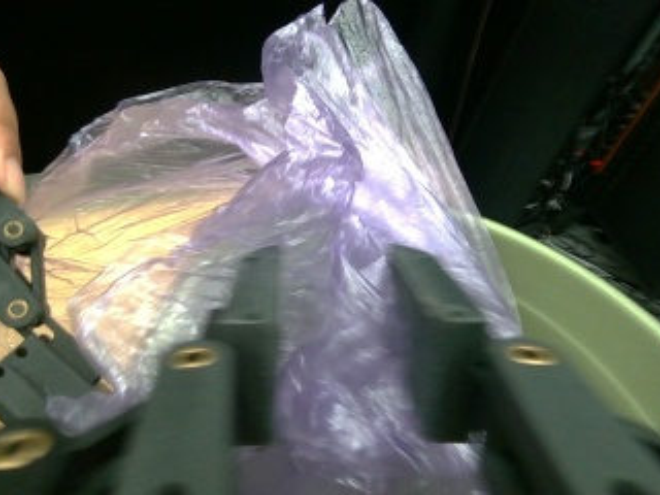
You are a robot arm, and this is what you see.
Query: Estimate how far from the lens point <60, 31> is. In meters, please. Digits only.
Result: 0.939
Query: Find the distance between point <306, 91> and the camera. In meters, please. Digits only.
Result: 0.155
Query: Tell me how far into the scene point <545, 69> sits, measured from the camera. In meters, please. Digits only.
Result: 1.417
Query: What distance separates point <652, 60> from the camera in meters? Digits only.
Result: 1.739
